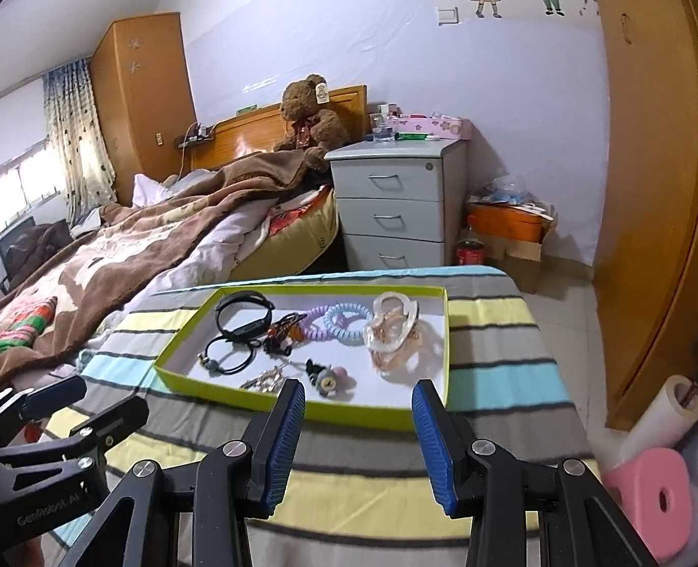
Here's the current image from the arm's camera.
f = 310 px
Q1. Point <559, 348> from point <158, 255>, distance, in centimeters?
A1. 131.7

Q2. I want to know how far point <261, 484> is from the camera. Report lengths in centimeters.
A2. 6.4

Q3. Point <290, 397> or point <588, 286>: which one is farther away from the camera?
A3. point <588, 286>

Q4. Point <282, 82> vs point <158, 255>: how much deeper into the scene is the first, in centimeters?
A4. 63.7

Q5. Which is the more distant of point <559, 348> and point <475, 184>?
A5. point <475, 184>

